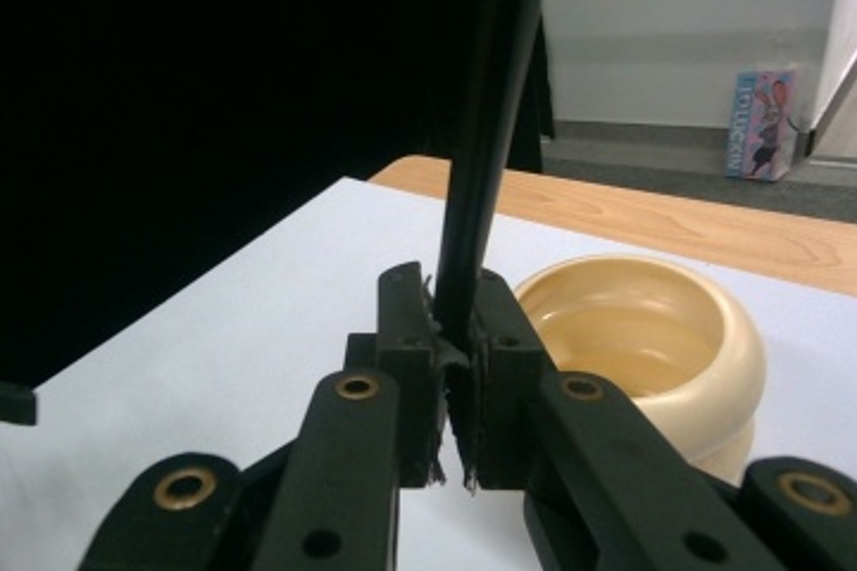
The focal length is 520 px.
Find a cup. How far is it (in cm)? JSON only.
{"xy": [641, 324], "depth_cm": 23.8}
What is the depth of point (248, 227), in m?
0.989
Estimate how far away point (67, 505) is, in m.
0.338
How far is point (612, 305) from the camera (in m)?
0.239
